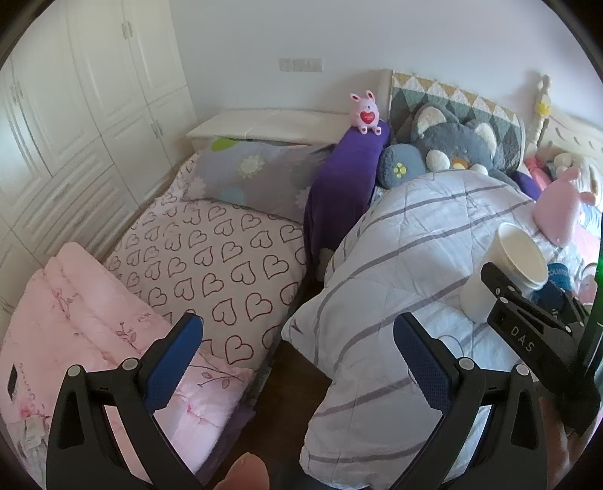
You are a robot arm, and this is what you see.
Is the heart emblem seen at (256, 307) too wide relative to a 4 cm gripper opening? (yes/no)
Yes
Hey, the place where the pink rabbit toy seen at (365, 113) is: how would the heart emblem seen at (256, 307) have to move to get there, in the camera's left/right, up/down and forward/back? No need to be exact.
Right 37 cm; up 66 cm; forward 3 cm
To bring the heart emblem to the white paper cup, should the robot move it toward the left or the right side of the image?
Right
